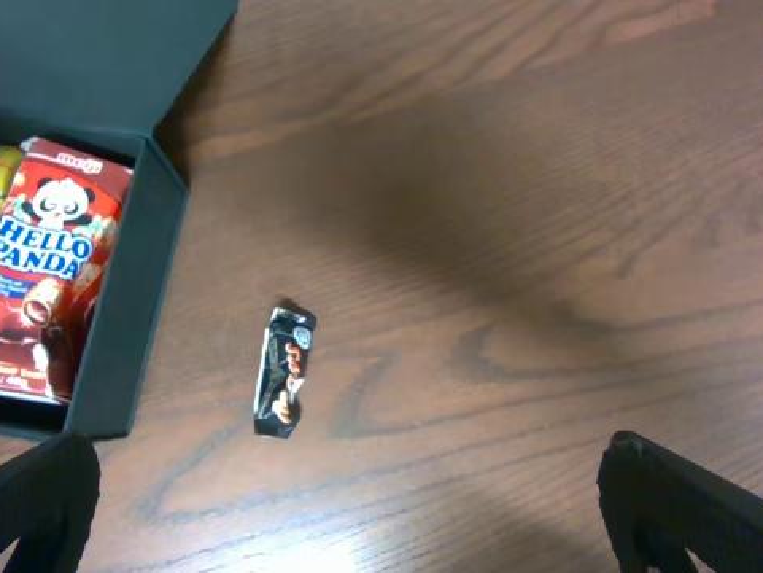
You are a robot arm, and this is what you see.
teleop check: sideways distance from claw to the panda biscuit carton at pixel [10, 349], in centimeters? Left: 17 centimeters
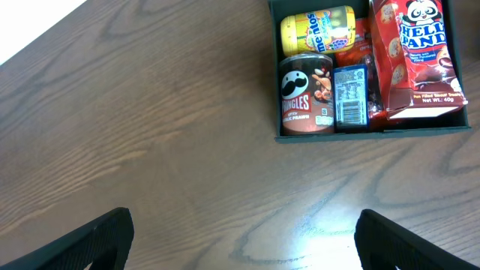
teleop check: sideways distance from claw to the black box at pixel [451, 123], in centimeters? Right: 22 centimeters
